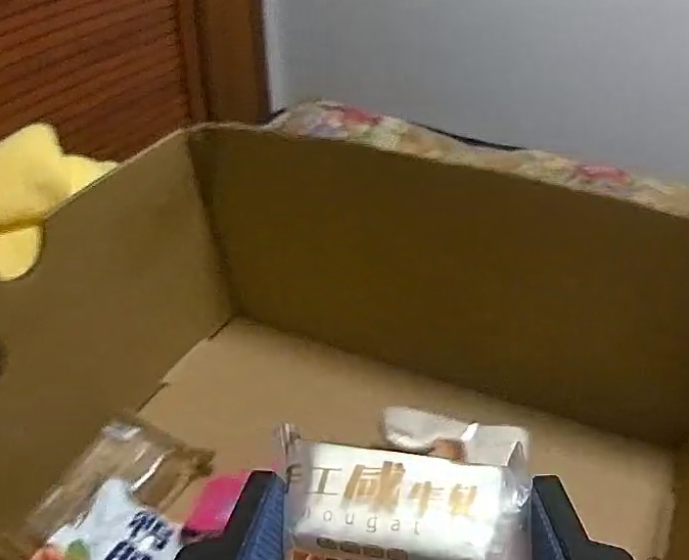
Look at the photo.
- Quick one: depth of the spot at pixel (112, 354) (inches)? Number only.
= 12.1
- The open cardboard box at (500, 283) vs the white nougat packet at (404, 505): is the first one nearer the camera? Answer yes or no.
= No
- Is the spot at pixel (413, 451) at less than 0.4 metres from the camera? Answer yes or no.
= Yes
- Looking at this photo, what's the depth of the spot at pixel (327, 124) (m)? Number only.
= 1.292
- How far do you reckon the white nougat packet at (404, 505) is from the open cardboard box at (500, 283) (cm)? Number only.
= 18.7
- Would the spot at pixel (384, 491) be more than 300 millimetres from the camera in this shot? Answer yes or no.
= No
